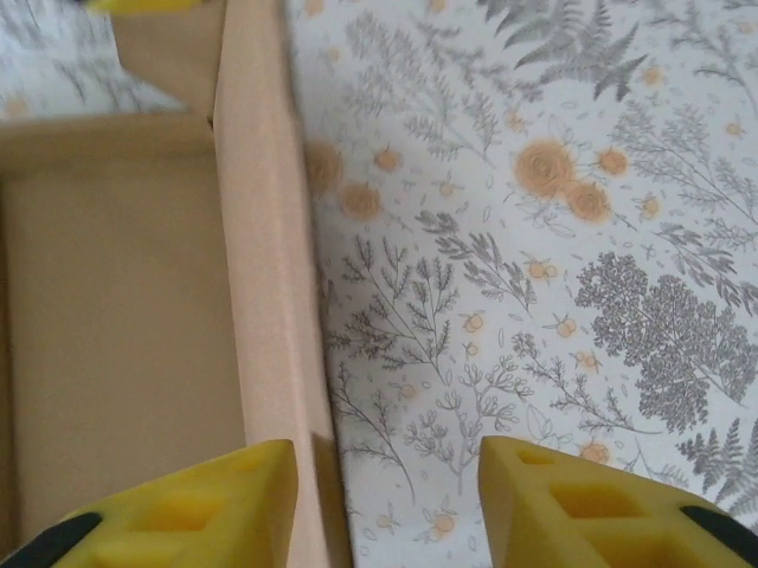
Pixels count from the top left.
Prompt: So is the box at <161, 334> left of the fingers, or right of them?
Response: Left.

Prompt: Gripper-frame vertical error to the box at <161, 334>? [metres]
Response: Down: 0.087 m.

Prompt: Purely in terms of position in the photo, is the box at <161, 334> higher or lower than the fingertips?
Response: Higher.

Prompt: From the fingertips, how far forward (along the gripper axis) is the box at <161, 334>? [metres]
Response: Approx. 0.193 m.

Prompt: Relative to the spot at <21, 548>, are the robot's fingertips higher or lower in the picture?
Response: Higher.

